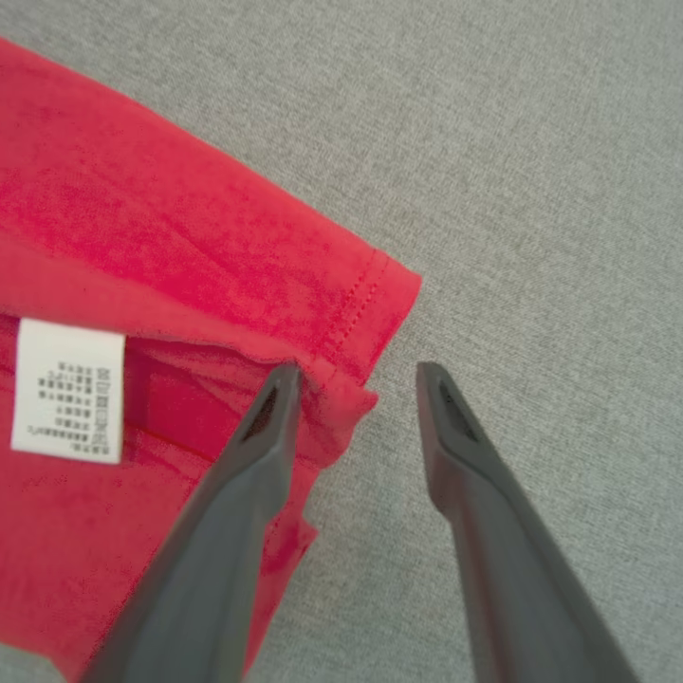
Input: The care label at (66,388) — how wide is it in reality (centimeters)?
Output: 2.8 cm
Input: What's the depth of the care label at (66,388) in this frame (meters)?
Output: 0.123 m
